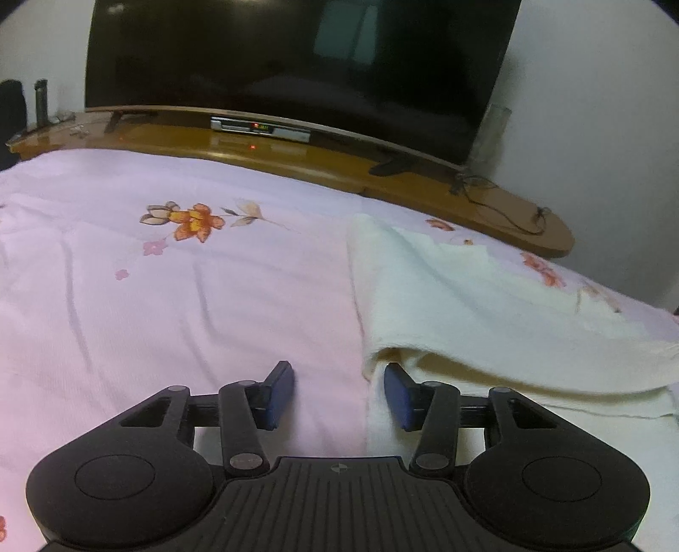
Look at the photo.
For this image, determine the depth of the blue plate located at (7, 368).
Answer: No blue plate in view, so I can't say.
Which is at less depth: the surface at (499, 348) or the cream garment located at (488, 306)?
Answer: The surface at (499, 348), I think.
the surface at (541, 254) further from lens than the surface at (97, 299)
Answer: Yep
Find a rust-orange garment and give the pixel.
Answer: I don't see a rust-orange garment.
Please report the distance between the lens and the pink floral bedsheet located at (170, 306).
Answer: Maybe 15.6 centimetres.
